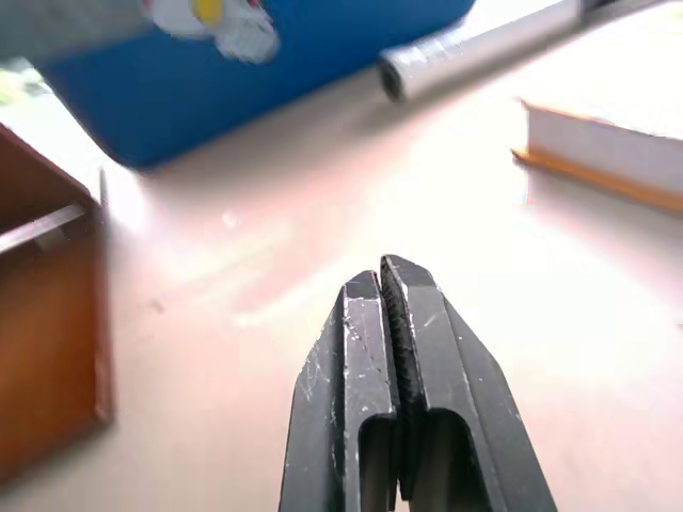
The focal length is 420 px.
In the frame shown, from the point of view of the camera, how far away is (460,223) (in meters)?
0.18

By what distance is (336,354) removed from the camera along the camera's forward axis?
0.223 ft

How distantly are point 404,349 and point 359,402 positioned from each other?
0.49 inches

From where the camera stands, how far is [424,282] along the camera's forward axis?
0.260ft

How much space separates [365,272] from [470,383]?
3.5 cm

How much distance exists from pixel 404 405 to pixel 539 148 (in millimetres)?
176

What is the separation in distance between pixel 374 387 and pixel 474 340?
0.74 inches

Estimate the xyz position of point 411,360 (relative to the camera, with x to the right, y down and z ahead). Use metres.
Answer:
(0.011, 0.016, 0.065)

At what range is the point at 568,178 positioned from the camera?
0.612 feet

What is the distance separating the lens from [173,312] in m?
0.19

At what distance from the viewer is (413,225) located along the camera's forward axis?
187 mm

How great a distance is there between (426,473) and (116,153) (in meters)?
0.31

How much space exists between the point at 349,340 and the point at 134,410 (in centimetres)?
11.7

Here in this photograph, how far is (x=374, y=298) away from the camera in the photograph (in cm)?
7.8

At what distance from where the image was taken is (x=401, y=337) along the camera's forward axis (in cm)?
7.0

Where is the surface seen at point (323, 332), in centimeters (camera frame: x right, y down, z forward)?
(-0.3, 1.3, 7.3)

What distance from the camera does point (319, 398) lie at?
6.2 centimetres

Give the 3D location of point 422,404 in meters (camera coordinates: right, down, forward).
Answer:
(0.011, 0.021, 0.060)
